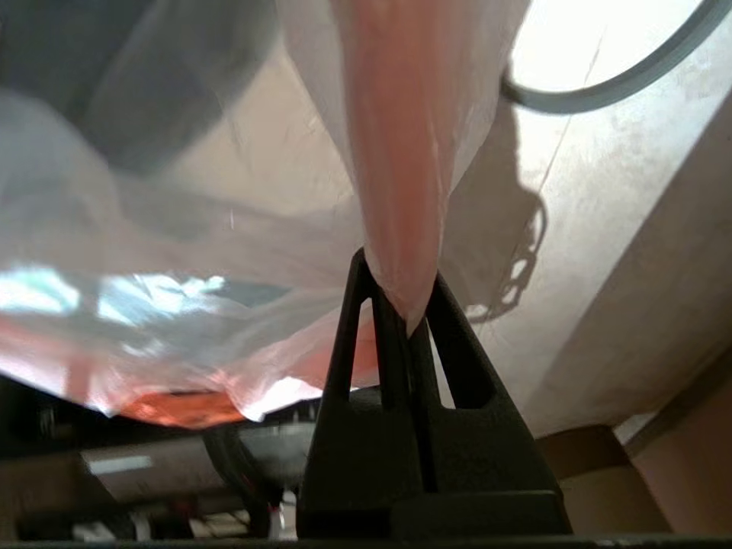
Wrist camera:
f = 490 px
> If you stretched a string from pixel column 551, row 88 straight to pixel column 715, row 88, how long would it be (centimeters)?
18.4 cm
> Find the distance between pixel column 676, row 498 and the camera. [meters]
1.051 m
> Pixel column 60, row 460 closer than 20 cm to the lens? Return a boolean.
false
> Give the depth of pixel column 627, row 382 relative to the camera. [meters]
0.971 m
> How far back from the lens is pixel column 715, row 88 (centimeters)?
50.8 cm
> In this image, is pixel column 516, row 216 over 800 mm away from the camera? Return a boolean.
false
